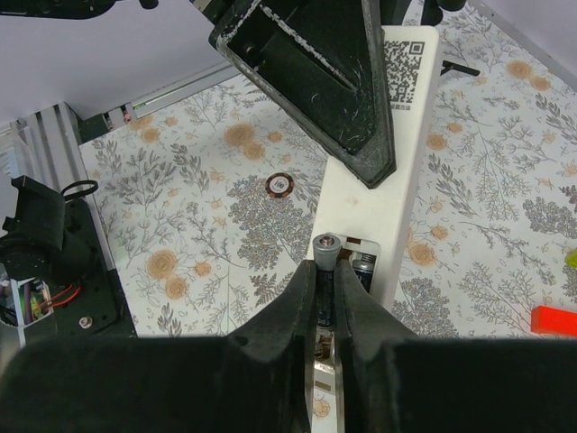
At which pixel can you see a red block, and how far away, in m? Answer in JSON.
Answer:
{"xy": [572, 325], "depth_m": 0.382}

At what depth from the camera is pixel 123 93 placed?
71.9cm

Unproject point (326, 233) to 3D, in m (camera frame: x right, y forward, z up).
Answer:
(0.016, 0.154, -0.007)

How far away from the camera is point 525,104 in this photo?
551 millimetres

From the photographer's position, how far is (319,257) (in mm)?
138

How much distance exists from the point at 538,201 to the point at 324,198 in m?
0.447

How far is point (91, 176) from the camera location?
605mm

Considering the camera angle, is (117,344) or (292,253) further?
(292,253)

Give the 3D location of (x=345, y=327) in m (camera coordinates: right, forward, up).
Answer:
(0.013, 0.087, -0.025)

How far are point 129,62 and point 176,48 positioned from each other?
8.2cm

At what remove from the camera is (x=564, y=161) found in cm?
49.8

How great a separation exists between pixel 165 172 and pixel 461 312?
443mm

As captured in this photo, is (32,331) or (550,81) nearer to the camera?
(32,331)

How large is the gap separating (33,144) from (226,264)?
39.3cm

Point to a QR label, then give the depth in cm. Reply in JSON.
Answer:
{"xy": [401, 72], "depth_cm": 14.8}

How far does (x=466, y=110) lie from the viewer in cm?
56.0

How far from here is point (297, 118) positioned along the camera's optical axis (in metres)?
0.152

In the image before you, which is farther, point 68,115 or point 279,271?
point 68,115

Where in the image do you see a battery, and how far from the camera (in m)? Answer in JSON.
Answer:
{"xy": [328, 248], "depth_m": 0.136}

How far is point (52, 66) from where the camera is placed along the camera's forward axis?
0.640 meters
